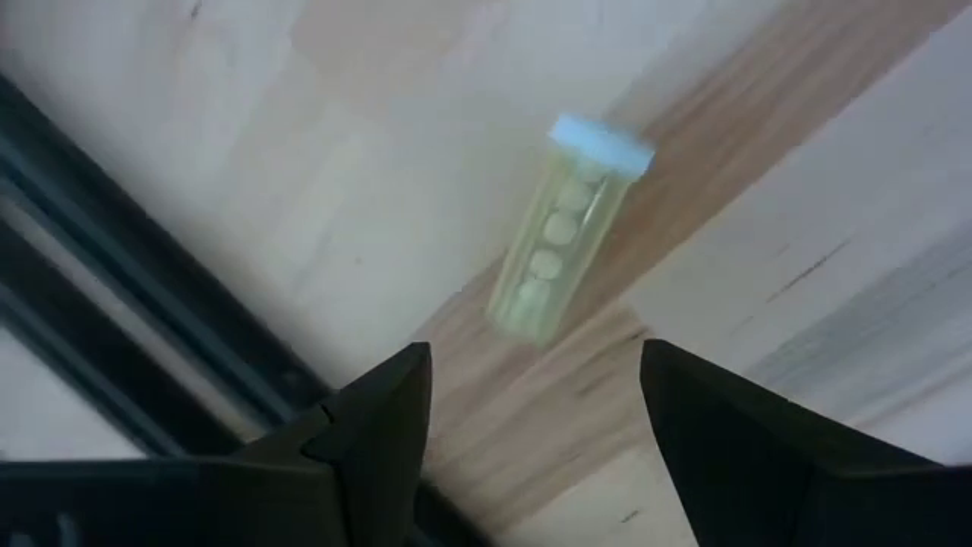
Operator: How far left or right of the fingertips is the yellow-green vial?
Robot: right by 11 millimeters
Operator: how far do I still have to push forward to be even with the yellow-green vial
A: 52 millimeters
B: 96 millimeters
C: 175 millimeters
D: 321 millimeters
Robot: A: 52 millimeters
Operator: Quick one: in the hand's frame, is the yellow-green vial up or down from the tool line, and how far?
Robot: up by 11 millimeters
